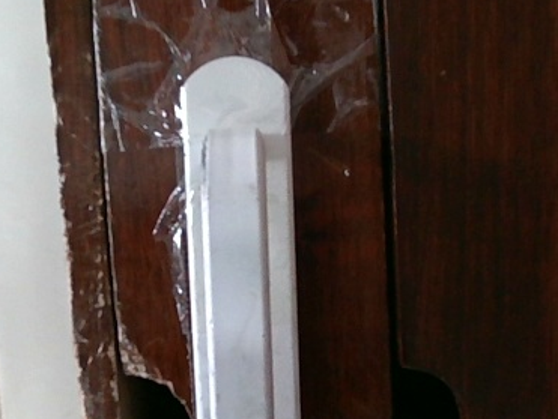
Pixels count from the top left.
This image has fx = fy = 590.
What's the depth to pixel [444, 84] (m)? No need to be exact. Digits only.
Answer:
0.18
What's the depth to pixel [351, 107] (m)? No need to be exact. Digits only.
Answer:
0.18
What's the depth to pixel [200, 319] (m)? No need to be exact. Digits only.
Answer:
0.16
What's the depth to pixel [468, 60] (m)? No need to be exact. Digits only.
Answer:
0.18
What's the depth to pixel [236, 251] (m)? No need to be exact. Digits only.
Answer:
0.14
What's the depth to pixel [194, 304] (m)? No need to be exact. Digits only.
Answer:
0.16
